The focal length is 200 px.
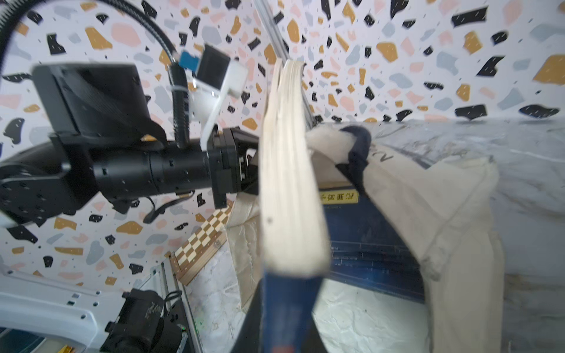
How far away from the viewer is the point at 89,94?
0.489 feet

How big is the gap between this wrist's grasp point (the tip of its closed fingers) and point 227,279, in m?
0.44

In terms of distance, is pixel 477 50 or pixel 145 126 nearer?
pixel 145 126

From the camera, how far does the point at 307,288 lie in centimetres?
6.8

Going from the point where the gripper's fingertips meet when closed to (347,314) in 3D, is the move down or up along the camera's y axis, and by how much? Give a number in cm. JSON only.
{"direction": "down", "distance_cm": 14.7}

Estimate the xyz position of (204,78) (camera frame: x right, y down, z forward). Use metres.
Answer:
(-0.068, -0.083, 0.181)

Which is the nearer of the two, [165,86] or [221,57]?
[221,57]

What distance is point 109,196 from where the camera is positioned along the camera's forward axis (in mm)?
195

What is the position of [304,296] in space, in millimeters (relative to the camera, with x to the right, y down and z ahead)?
(9, 38, 68)

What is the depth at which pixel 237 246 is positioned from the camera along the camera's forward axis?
27.4 centimetres

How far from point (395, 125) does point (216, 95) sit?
0.56 metres

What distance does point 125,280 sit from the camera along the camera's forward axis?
61.4 centimetres

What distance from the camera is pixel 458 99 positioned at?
47.5 centimetres

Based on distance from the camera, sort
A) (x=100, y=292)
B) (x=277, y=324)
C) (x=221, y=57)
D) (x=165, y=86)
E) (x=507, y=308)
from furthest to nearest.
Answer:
(x=165, y=86)
(x=100, y=292)
(x=507, y=308)
(x=221, y=57)
(x=277, y=324)

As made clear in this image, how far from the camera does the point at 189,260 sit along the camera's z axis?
21.72 inches

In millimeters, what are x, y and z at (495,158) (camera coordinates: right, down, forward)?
(404, -29, 367)

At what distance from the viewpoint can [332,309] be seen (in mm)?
316

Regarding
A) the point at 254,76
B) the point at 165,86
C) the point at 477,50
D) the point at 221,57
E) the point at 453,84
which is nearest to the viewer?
the point at 221,57

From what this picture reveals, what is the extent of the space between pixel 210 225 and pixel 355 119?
1.991 feet

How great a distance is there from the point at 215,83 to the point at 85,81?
0.306ft

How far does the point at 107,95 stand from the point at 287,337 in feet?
0.65

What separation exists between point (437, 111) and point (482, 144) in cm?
15.6

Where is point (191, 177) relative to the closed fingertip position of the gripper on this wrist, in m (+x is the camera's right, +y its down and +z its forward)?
(-0.092, -0.049, 0.112)

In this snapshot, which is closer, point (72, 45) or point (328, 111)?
point (72, 45)

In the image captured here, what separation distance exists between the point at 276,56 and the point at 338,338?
2.627ft

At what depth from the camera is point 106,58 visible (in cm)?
50.9

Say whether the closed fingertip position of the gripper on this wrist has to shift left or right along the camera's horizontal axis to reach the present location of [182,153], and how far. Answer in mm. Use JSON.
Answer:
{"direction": "left", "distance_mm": 98}
